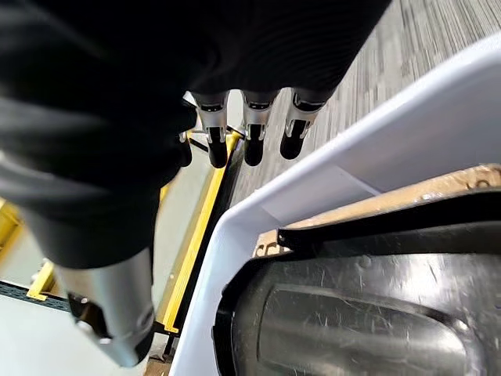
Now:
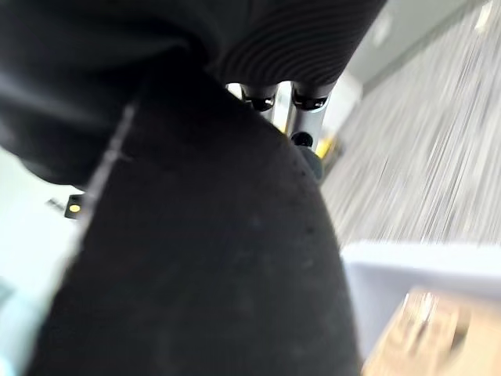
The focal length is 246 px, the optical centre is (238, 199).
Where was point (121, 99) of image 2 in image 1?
moved
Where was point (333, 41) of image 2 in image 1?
on the gripper
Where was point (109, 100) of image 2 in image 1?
moved
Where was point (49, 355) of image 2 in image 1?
on the gripper
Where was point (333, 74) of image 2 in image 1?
on the gripper
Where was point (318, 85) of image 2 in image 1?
on the gripper
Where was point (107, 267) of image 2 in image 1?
on the gripper
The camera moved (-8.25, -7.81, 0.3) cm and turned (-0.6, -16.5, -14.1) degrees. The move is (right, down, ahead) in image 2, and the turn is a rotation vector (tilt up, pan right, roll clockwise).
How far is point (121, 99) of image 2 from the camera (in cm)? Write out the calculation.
Match in image 1: it moved, so can't triangulate
Estimated depth: about 5.4 cm
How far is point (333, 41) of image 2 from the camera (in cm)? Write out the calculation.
Match in image 1: it moves with the camera, so can't triangulate
Estimated depth: about 6.8 cm
